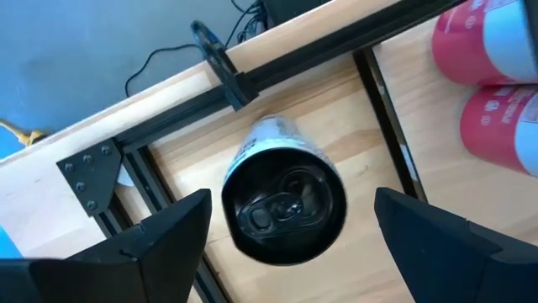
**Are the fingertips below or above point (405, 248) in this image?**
above

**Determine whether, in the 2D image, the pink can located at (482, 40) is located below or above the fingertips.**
above

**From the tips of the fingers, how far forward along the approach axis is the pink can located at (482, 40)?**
around 7.4 cm

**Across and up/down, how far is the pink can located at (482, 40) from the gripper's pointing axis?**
right 11.3 cm and up 6.4 cm

